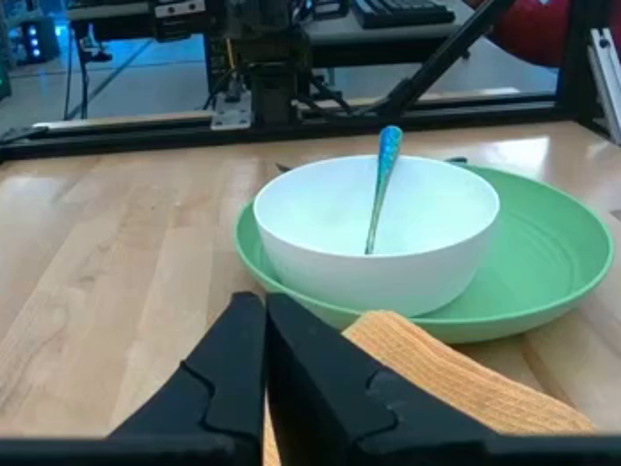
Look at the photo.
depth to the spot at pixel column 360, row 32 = 109.0 centimetres
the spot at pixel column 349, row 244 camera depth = 45.1 centimetres
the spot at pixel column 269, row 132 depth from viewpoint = 73.5 centimetres
